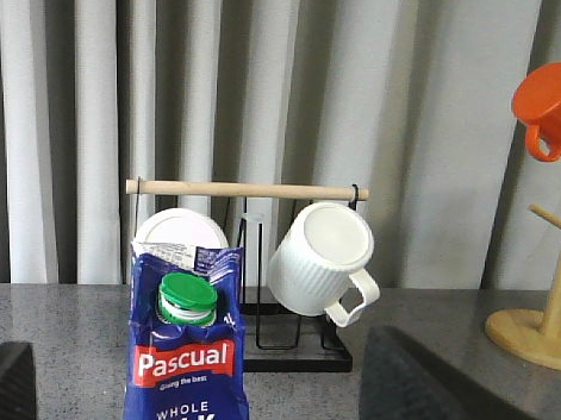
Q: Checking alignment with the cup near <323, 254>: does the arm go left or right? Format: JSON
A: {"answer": "right"}
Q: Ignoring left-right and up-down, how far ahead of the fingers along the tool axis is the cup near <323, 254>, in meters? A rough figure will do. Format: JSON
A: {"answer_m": 0.39}
